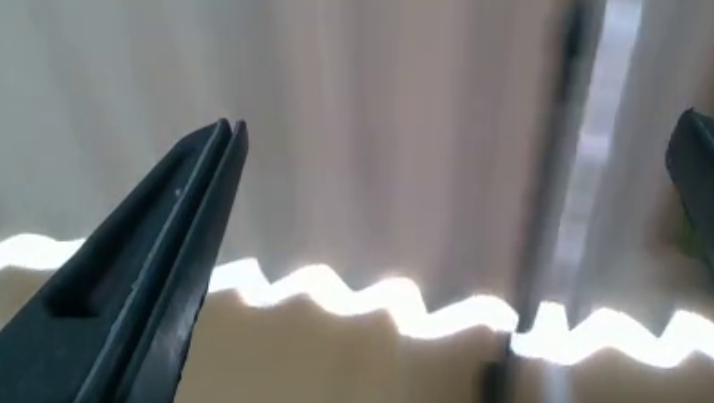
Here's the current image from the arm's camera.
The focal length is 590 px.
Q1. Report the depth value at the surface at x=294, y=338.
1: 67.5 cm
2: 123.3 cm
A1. 2

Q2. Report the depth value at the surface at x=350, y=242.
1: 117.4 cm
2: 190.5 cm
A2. 1

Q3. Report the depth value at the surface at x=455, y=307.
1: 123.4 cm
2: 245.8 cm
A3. 1

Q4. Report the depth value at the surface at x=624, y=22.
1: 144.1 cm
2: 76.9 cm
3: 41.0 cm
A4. 2

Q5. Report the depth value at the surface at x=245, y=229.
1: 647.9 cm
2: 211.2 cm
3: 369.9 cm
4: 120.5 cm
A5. 4

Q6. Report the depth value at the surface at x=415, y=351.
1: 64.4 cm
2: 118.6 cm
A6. 2

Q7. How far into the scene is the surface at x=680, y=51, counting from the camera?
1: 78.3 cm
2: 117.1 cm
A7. 1

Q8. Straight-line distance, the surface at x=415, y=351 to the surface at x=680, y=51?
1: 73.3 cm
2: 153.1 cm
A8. 1

